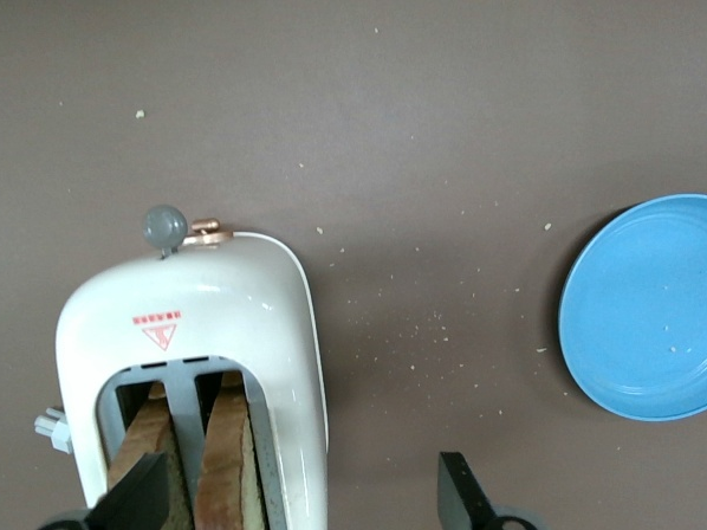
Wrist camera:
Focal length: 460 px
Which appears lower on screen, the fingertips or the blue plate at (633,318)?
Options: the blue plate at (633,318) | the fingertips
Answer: the fingertips
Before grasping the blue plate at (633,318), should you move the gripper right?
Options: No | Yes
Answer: Yes
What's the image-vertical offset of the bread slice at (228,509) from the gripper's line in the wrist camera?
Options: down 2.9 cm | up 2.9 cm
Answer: down 2.9 cm
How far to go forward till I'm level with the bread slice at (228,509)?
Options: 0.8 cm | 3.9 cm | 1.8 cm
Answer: 1.8 cm
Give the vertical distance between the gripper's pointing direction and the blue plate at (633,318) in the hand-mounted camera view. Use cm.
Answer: up 1.4 cm
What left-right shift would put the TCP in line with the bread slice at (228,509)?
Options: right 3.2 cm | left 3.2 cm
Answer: left 3.2 cm
